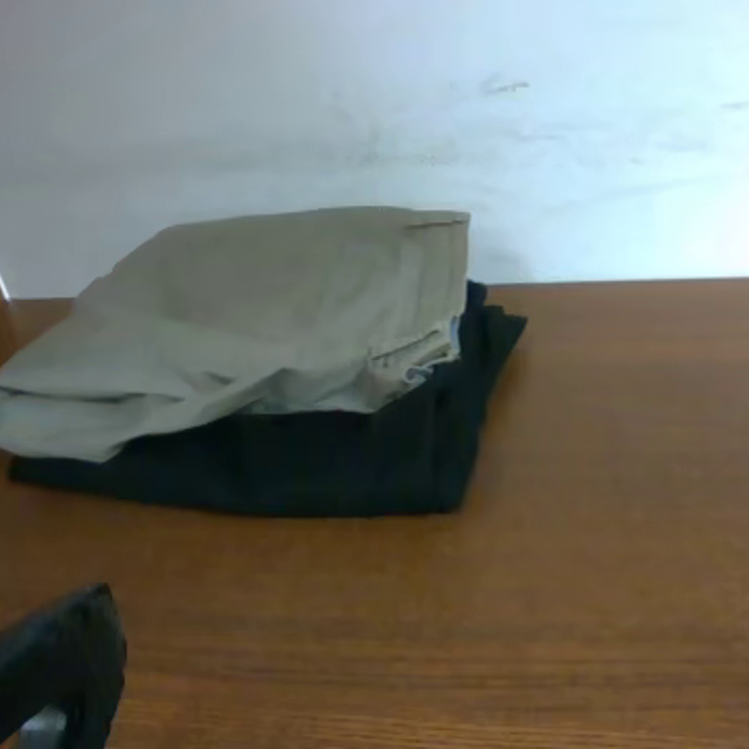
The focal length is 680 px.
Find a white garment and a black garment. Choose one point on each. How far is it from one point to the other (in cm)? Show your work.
White garment: pixel (281, 313), depth ~ 46.9 cm
Black garment: pixel (329, 465), depth ~ 37.4 cm
Offset in the image plane ~ 10.6 cm
Depth offset = 46.9 - 37.4 = 9.5 cm
Total distance = sqrt(offset in the image plane**2 + depth offset**2) = sqrt(10.6**2 + 9.5**2) = 14.2 cm
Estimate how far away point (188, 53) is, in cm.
56.1
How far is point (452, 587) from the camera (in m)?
0.326
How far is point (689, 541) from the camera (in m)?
0.338
